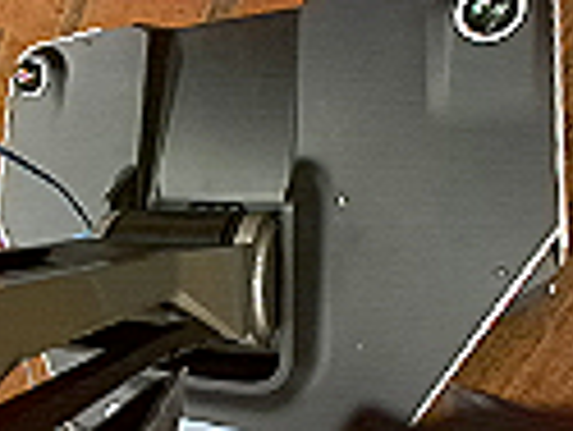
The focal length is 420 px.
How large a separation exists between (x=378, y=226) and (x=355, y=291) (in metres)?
0.064

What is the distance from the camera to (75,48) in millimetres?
518

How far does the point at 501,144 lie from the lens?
382 mm

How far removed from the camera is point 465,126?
391 mm

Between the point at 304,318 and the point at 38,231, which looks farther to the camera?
the point at 38,231

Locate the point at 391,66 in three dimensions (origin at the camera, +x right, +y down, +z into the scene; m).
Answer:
(0.101, -0.144, 0.409)

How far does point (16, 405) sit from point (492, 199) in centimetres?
37.6

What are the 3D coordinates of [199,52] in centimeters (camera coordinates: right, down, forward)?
(-10.7, -20.0, 50.1)

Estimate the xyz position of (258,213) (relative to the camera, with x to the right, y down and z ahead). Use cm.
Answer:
(-2.5, -0.2, 36.2)

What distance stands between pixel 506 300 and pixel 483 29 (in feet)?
0.791

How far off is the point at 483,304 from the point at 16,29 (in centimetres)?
102.3

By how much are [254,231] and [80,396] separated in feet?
0.648

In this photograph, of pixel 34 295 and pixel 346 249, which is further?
pixel 346 249

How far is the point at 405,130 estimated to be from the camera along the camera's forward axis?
1.318 feet

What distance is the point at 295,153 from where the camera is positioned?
0.421m

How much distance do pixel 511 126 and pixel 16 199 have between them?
22.83 inches

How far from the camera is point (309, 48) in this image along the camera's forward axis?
431 mm

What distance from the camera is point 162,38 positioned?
19.97 inches

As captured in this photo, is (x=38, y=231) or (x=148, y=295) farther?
(x=38, y=231)

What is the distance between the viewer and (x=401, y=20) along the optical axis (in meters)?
0.409

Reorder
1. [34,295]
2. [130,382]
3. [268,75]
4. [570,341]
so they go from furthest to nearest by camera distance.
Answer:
[570,341], [268,75], [130,382], [34,295]

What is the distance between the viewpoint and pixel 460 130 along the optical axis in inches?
15.40

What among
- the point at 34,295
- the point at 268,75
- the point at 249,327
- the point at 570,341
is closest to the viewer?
the point at 34,295
